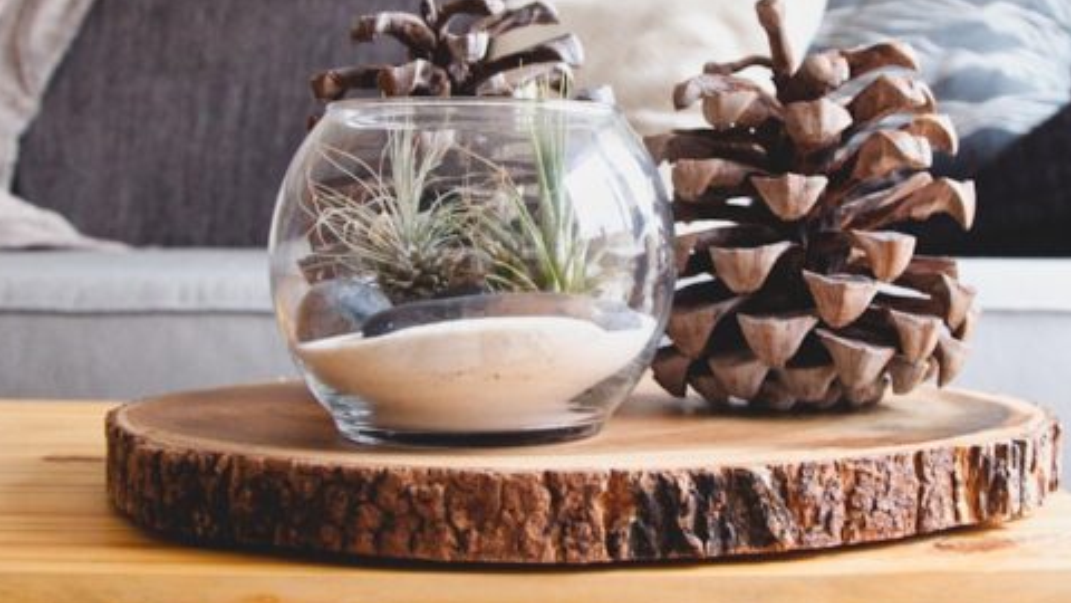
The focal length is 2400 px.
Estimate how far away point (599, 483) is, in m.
0.952
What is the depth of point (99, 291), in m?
1.556
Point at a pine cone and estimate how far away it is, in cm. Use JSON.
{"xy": [813, 233], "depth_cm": 111.3}
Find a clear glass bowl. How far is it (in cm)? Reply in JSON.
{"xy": [471, 269], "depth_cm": 98.1}
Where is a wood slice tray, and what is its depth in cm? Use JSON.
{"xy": [581, 485], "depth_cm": 95.0}
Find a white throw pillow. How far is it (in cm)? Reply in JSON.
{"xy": [686, 21], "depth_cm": 183.6}
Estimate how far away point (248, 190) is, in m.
2.031
